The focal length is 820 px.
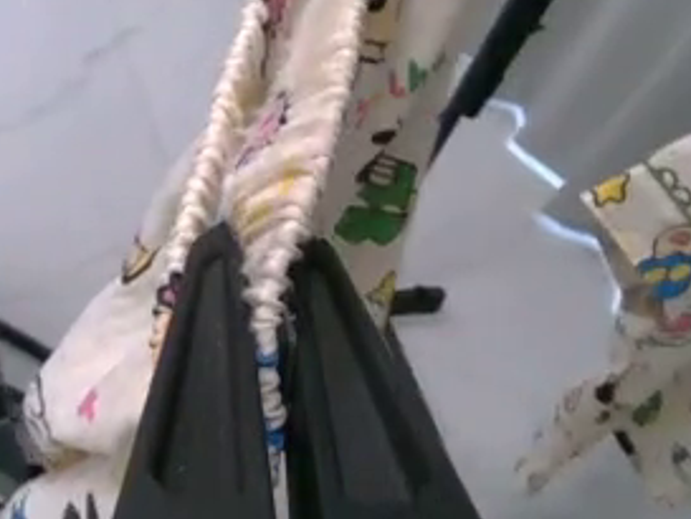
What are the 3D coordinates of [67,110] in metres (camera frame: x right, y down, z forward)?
(-0.508, -0.275, 1.442)

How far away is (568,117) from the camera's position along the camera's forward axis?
1696 mm

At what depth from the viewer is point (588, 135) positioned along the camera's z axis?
1666 millimetres

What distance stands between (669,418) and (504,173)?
970mm

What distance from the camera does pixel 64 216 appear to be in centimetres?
130.1

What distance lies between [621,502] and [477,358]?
29.5cm

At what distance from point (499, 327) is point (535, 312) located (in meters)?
0.09

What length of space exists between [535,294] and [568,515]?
408 millimetres

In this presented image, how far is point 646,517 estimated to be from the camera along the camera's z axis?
1327mm

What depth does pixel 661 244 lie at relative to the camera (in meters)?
0.54

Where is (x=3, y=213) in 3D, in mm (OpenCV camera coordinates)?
(-552, -76, 1259)

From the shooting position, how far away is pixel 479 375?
4.559ft

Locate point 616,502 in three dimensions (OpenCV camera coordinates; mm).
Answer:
(392, 362, 1323)

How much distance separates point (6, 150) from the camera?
1.34 m

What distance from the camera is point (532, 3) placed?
3.150ft

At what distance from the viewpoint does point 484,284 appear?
152.1cm
